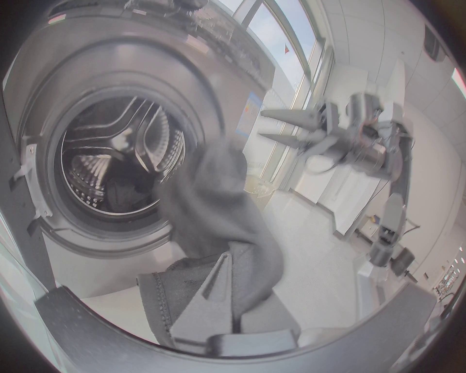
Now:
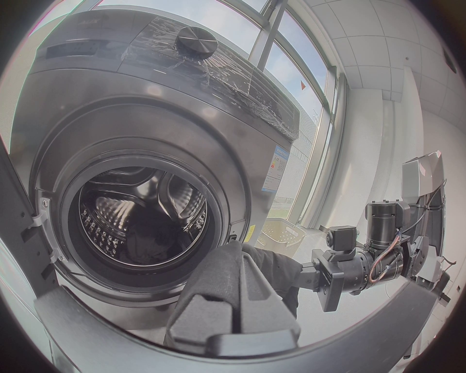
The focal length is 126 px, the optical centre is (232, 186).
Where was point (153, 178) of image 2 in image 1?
[130, 130]
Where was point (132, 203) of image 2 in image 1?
[109, 158]
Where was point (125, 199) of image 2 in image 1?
[103, 153]
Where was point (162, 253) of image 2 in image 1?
[142, 201]
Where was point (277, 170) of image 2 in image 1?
[251, 115]
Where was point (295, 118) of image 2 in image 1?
[270, 71]
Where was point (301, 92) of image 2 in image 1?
[284, 57]
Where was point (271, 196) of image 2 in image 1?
[244, 139]
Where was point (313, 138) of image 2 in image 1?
[291, 103]
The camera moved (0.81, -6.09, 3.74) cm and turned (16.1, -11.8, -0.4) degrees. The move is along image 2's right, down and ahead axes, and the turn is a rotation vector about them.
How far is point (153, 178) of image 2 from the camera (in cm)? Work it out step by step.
Match in image 1: (130, 130)
Lens distortion: too large to triangulate
Depth by eye ~ 40.3 cm
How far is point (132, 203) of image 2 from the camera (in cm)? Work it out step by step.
Match in image 1: (109, 158)
Lens distortion: too large to triangulate
Depth by eye ~ 38.2 cm
